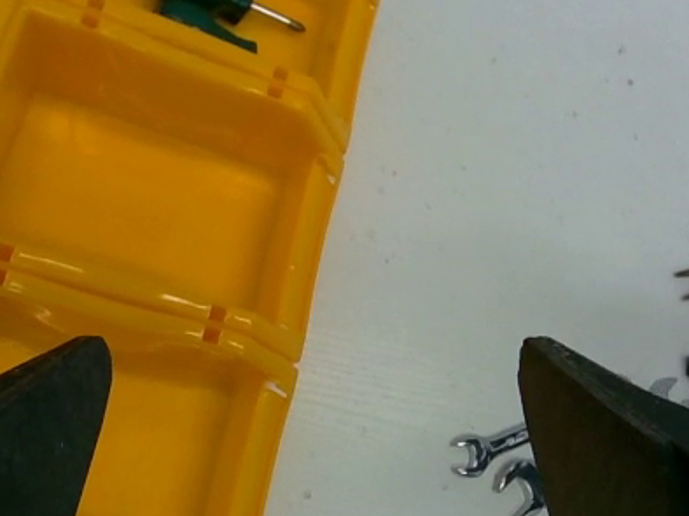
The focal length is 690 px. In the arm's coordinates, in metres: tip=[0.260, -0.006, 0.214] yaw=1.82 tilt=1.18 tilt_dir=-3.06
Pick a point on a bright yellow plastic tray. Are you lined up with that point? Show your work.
Bright yellow plastic tray: pixel (126, 177)
Spot straight below the gripper: (165, 412)
Offset right in the picture ~ -0.028 m
Offset up in the picture ~ 0.123 m
Picture right, in the arm's axes = (cos(yaw), sin(yaw)) = (cos(1.82), sin(1.82)) = (-0.247, 0.969)
Picture up, in the arm's axes = (-sin(yaw), cos(yaw)) = (-0.969, -0.247)
Move = offset right * picture right + offset up * picture up = -0.028 * (-0.247, 0.969) + 0.123 * (-0.969, -0.247) = (-0.112, -0.058) m
New position = tip + move = (0.260, -0.006) + (-0.112, -0.058) = (0.148, -0.064) m
Distance to move = sqrt((-0.112)**2 + (-0.058)**2) = 0.126 m
Lined up (within 0.02 m)? 0.126 >= 0.02, so no
